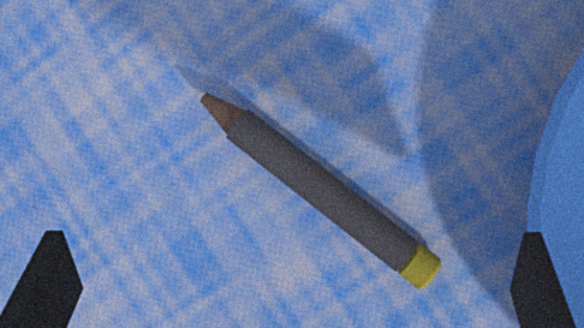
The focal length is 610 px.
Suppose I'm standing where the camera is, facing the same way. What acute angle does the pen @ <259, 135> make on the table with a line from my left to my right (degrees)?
36
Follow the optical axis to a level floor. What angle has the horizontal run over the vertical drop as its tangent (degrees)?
16
